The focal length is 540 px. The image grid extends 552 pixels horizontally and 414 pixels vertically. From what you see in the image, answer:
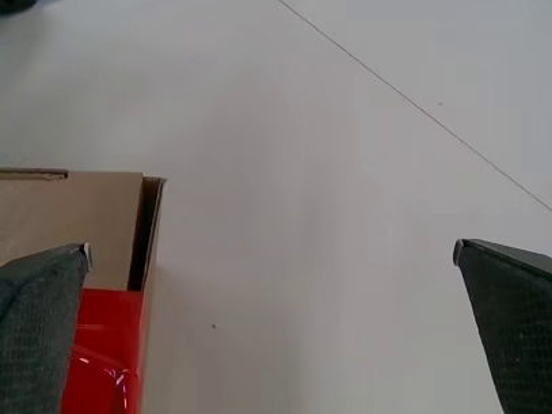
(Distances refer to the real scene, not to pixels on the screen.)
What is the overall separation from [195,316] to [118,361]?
8.8 centimetres

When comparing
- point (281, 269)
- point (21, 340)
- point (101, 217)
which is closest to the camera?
point (21, 340)

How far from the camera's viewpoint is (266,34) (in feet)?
1.238

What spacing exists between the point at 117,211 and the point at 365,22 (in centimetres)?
29.2

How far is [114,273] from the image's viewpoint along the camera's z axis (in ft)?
0.513

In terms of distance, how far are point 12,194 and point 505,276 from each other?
15.1 cm

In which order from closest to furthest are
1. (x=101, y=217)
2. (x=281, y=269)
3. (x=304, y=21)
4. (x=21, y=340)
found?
(x=21, y=340) → (x=101, y=217) → (x=281, y=269) → (x=304, y=21)

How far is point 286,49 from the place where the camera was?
0.366 m

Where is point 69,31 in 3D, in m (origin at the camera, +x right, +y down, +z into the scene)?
(-0.141, -0.120, 0.358)

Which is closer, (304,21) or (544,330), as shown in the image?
(544,330)

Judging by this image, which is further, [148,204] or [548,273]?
[148,204]

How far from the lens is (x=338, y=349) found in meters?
0.219

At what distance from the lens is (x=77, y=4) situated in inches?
15.04

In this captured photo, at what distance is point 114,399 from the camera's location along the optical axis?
0.423 ft

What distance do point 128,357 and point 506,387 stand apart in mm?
91

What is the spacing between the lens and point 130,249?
0.162 meters

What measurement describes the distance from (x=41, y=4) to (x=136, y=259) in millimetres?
297

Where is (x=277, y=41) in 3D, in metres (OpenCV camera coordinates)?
(0.000, -0.115, 0.372)

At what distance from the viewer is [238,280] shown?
0.237 meters

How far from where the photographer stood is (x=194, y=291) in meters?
0.231

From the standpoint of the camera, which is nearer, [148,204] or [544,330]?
[544,330]

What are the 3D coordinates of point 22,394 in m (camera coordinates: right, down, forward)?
(-0.034, 0.025, 0.070)

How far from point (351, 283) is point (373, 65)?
0.179 meters
